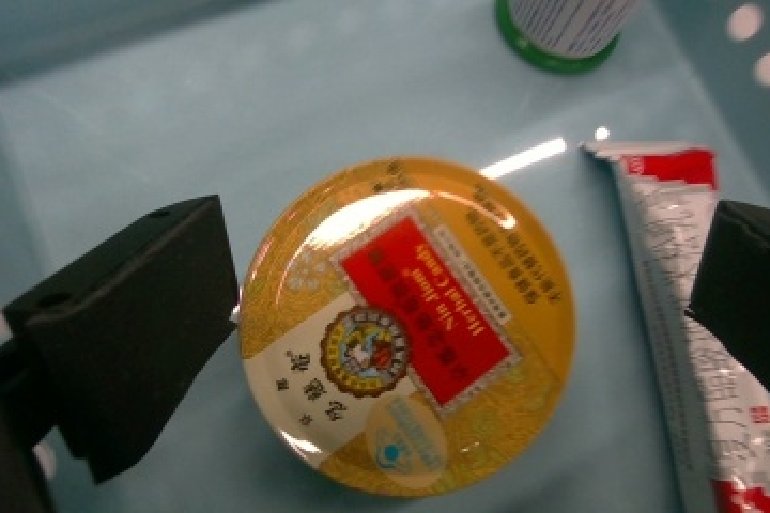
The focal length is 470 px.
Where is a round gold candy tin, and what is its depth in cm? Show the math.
Pixel: (407, 304)
Edge pixels: (240, 327), (574, 327)
Apparent span = 574 - 240 = 334 px
Physical span: about 6.9 cm
Distance = focal length * physical span / apparent span = 470 * 6.9 / 334 = 9.7 cm
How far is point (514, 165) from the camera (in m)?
0.131
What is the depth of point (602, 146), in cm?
13.1
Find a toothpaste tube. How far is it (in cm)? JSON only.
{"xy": [719, 413], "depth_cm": 10.5}
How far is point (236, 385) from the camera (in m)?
0.114
